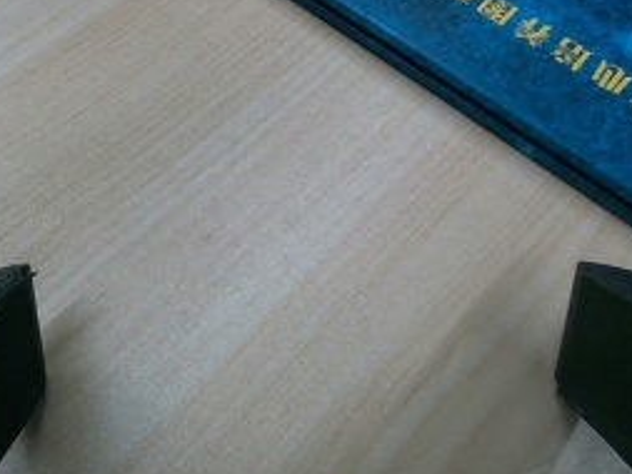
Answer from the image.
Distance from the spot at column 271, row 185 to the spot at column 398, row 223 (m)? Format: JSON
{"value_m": 0.029}

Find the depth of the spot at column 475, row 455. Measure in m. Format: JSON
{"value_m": 0.098}

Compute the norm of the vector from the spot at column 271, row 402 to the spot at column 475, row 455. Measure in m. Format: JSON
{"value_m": 0.037}

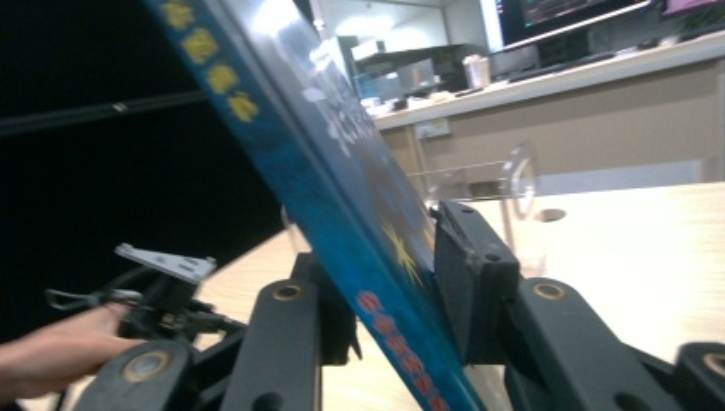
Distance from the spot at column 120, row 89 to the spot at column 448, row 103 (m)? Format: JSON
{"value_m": 1.289}

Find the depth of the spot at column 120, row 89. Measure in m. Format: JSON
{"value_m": 1.250}

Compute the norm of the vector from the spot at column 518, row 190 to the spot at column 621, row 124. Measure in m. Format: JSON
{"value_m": 1.409}

